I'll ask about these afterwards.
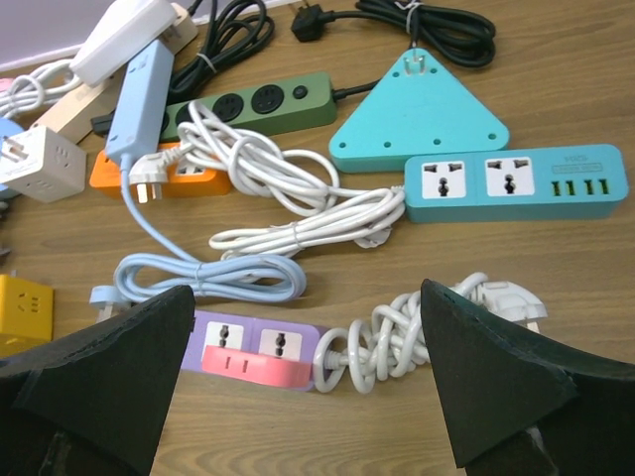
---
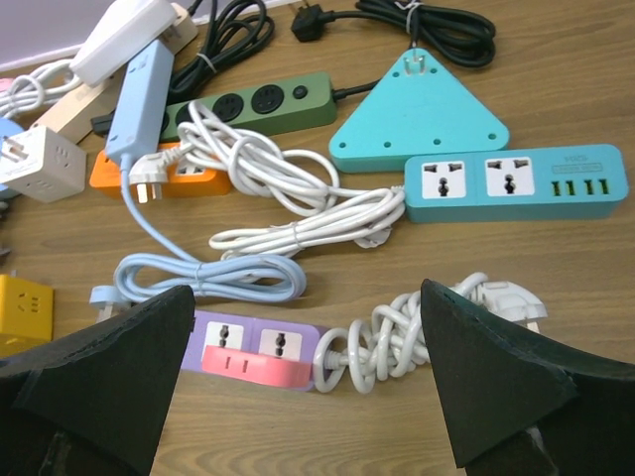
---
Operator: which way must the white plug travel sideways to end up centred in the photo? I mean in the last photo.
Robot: Right
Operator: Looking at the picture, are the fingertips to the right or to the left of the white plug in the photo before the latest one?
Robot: Right
